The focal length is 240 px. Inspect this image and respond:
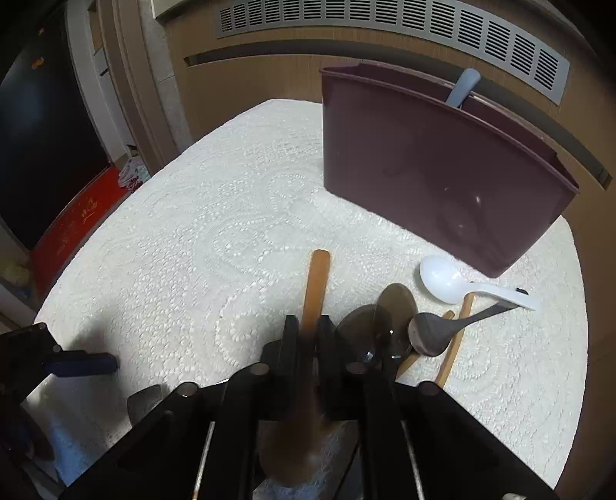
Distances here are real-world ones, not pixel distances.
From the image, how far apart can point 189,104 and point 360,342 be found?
2.201 ft

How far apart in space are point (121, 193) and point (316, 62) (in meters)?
1.408

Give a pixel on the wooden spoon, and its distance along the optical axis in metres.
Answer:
(316, 284), 0.145 metres

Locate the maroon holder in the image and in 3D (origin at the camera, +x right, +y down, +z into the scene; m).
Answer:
(435, 173), at (0.078, -0.054, 0.122)

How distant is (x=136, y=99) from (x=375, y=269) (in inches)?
25.37

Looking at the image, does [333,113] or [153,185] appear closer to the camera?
[333,113]

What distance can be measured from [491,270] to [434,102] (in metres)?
0.127

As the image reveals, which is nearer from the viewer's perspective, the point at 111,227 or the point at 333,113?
the point at 333,113

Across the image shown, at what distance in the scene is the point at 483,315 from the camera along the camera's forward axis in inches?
5.05

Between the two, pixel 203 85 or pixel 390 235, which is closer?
pixel 390 235

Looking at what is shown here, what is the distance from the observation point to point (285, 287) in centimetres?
14.8

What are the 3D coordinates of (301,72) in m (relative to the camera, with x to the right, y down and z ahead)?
(-0.009, -0.311, 0.299)

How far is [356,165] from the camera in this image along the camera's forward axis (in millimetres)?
157

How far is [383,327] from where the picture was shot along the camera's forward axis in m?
0.122

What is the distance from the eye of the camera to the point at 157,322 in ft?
0.437

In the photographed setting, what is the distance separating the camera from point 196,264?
0.519ft

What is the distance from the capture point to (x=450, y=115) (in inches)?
3.51

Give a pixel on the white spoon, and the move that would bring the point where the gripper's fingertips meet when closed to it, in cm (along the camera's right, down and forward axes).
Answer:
(442, 278), offset (9.3, -2.4, 1.6)

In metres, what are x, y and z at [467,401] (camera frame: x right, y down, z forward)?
(0.097, 0.085, 0.100)

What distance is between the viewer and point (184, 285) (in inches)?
5.87
